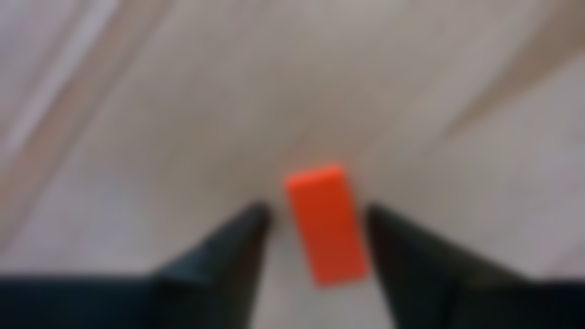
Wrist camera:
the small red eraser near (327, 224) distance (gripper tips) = 14 mm
